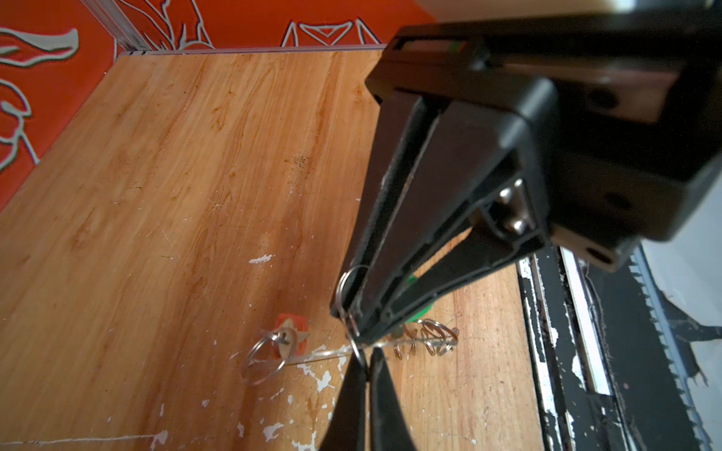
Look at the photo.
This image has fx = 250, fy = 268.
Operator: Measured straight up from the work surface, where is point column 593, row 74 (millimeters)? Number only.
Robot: 246
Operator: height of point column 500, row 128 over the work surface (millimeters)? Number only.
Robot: 241
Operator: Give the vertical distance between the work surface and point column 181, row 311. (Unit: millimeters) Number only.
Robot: 0
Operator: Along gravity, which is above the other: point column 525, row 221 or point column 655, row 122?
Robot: point column 655, row 122
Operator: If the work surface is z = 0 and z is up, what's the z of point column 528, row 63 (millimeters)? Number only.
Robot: 241
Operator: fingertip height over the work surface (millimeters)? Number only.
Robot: 178
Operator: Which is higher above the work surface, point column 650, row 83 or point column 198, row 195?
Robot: point column 650, row 83
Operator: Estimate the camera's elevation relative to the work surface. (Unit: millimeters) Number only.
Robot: 285
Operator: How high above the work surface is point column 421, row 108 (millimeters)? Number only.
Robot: 228
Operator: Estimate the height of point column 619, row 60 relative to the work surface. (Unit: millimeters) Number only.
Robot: 248
